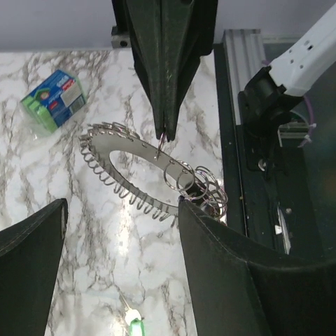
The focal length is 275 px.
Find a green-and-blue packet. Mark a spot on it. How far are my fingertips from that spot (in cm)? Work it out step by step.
Where the fingertips would meet: pixel (121, 205), depth: about 14.9 cm
Green-and-blue packet: pixel (52, 100), depth: about 57.3 cm
Ahead = object depth - fingertip depth = 57.3 - 14.9 = 42.4 cm
Right of the fingertips: about -16.3 cm
Down from the fingertips: about -16.7 cm
Total distance = sqrt(ahead^2 + right^2 + down^2) = sqrt(42.4^2 + (-16.3)^2 + (-16.7)^2) = 48.4 cm
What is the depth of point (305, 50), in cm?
40.6
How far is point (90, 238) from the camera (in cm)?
51.7
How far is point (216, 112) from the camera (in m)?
0.617
